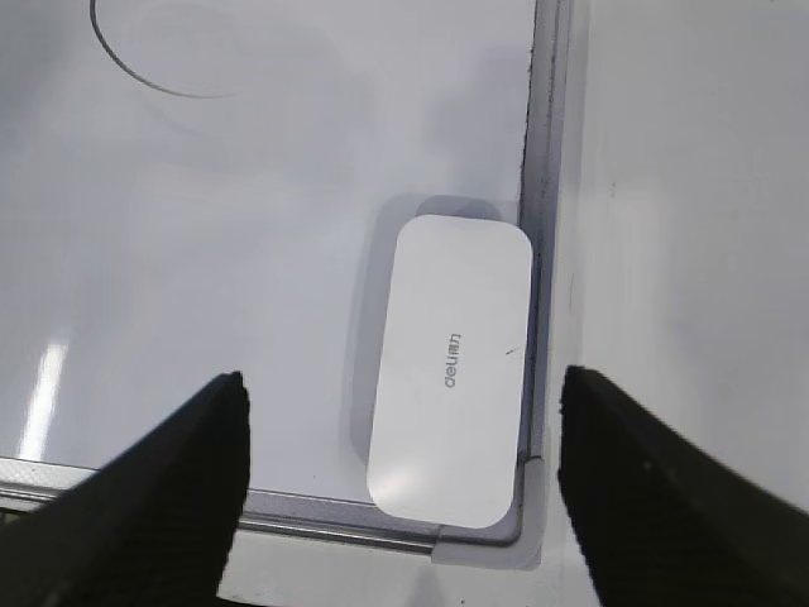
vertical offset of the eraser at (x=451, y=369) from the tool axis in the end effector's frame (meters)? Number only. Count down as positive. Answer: 0.07
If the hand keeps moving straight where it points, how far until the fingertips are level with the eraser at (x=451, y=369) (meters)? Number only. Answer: 0.12
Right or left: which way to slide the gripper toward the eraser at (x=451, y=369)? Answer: right
